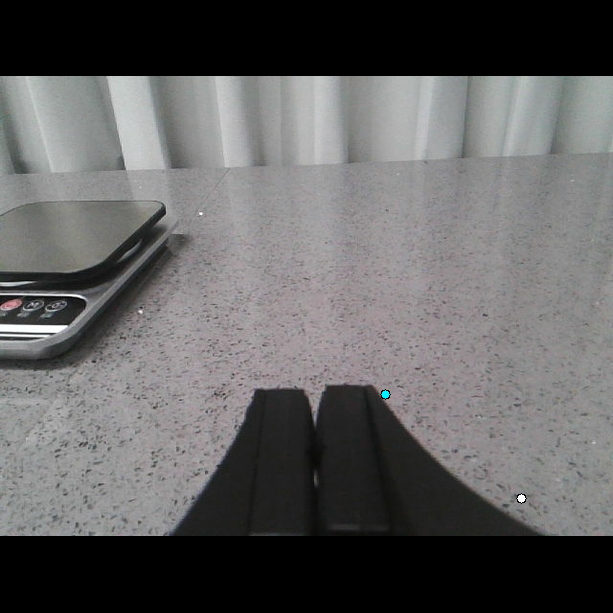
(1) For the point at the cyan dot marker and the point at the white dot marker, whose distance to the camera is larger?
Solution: the point at the cyan dot marker
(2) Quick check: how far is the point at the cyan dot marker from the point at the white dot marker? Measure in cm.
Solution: 7.5 centimetres
